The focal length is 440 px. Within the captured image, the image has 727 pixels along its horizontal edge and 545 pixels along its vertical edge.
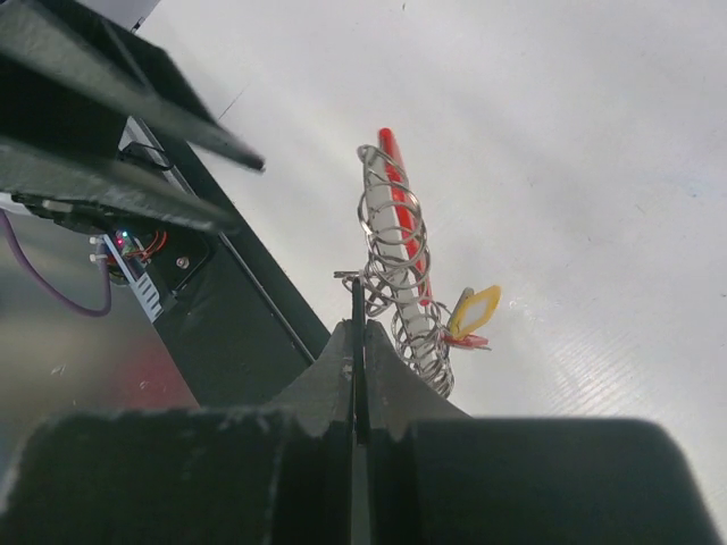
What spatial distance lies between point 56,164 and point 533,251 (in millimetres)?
336

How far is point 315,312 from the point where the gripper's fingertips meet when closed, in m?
0.294

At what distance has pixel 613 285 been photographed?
0.348 meters

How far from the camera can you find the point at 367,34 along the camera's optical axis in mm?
456

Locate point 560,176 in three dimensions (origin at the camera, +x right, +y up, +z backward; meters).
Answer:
(0.165, 0.086, -0.372)

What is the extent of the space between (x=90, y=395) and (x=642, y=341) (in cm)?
58.1

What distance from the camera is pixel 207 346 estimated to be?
1.552 ft

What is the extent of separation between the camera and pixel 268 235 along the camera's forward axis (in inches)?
18.50

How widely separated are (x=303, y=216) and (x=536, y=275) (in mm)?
232

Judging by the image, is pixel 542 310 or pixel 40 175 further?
pixel 542 310

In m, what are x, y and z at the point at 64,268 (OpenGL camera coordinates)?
(-0.392, 0.013, -0.572)

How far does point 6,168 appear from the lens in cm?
13.3

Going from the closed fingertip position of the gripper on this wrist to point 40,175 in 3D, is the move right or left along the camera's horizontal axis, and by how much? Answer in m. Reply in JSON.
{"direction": "left", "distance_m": 0.098}

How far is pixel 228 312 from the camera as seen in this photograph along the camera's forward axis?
1.540ft

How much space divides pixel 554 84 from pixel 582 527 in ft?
1.400

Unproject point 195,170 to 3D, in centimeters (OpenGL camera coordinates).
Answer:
(-19.9, 12.6, -51.9)

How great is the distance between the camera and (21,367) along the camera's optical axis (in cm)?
57.6

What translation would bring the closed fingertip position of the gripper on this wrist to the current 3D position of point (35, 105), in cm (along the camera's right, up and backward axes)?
(-11.3, 7.8, -0.3)

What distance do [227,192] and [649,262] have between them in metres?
0.415

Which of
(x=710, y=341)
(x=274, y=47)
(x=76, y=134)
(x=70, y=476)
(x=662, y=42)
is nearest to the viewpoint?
(x=70, y=476)

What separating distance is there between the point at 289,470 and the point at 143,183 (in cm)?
13.7

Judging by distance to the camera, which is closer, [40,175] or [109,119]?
[40,175]

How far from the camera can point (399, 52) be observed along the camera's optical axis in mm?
440

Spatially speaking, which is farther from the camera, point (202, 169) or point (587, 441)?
point (202, 169)

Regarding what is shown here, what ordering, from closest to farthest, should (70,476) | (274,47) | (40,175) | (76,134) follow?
(70,476), (40,175), (76,134), (274,47)

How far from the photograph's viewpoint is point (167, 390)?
48.6cm

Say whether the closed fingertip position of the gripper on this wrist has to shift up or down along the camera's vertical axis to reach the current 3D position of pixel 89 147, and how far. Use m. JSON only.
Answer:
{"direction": "up", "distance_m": 0.069}
